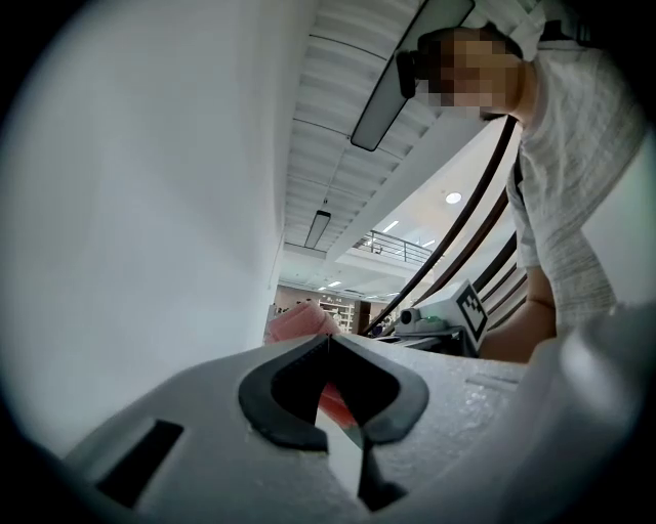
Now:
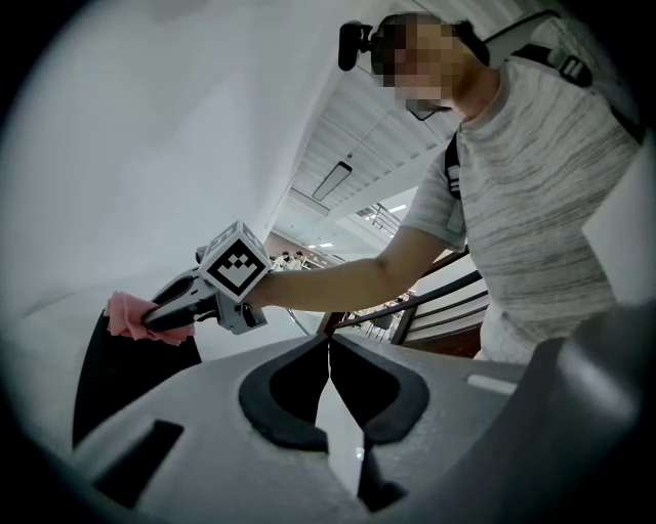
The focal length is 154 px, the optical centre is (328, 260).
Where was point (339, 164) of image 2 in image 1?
[318, 213]
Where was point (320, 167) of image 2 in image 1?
[303, 218]
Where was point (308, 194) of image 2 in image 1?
[301, 244]
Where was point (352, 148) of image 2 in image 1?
[324, 194]
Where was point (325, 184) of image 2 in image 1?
[313, 232]
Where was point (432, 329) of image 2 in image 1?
hidden
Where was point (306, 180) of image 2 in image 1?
[295, 232]
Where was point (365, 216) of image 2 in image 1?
[361, 246]
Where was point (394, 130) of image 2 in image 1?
[355, 165]
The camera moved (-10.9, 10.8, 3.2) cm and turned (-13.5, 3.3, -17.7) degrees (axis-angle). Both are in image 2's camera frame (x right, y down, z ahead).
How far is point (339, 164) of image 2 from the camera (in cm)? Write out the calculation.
In image 1: (318, 213)
Lens distortion: too large to triangulate
Estimated depth ≈ 169.4 cm
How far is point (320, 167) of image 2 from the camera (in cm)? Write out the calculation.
In image 1: (303, 218)
Lens distortion: too large to triangulate
Estimated depth ≈ 244.5 cm
